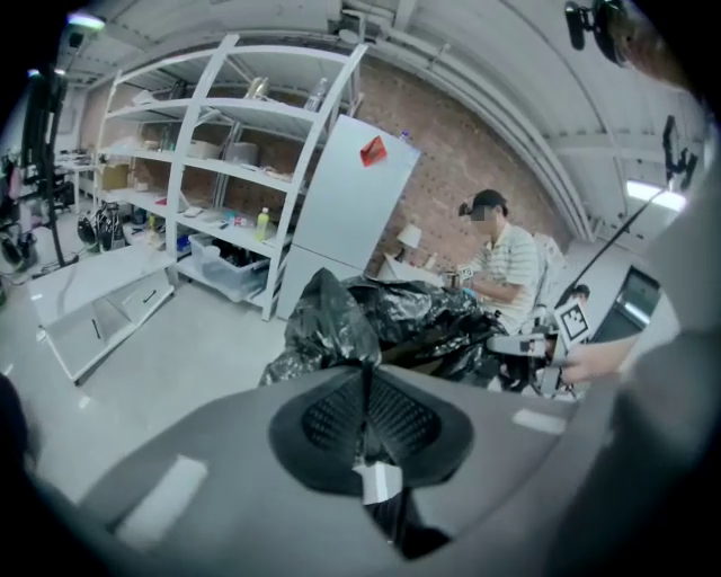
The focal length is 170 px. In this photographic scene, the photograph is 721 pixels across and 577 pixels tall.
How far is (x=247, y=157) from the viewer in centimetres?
108.5

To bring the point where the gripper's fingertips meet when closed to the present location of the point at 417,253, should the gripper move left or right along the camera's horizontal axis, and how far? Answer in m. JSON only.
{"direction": "right", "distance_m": 0.602}

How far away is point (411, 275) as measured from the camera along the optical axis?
1.47 metres

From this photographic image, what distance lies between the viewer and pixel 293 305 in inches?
50.91

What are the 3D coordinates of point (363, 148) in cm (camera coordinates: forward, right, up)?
(80.8, 0.1, 76.7)

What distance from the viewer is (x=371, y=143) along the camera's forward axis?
0.81m

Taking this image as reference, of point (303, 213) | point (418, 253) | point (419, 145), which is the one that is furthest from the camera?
point (418, 253)

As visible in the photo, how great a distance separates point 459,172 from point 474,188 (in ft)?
0.89

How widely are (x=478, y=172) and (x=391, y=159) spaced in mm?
1348

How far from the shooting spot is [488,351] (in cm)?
25.8

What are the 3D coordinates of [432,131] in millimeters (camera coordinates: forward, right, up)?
(1266, 676, 1506)

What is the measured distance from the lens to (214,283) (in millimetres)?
1079

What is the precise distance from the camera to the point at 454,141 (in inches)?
51.75

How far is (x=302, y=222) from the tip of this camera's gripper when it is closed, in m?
1.08

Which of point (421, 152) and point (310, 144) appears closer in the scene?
point (310, 144)

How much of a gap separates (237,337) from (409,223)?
72.79 inches

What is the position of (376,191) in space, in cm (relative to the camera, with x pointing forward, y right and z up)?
(95.7, 8.3, 56.7)

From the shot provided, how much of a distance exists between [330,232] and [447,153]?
149.6cm

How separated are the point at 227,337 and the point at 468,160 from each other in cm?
273.6

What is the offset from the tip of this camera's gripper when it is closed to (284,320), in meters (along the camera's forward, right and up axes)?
(1.274, -0.692, -0.265)

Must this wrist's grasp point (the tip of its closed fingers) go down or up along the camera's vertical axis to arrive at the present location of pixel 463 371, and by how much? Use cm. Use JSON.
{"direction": "down", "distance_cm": 9.5}

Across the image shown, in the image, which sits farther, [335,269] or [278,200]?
[278,200]

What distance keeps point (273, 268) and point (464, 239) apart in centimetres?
202.2

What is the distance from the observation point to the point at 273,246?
41.89 inches

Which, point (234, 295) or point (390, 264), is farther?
point (390, 264)

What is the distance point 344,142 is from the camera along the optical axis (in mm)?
811

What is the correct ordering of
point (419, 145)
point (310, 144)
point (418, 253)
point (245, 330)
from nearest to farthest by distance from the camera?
point (310, 144) → point (245, 330) → point (419, 145) → point (418, 253)
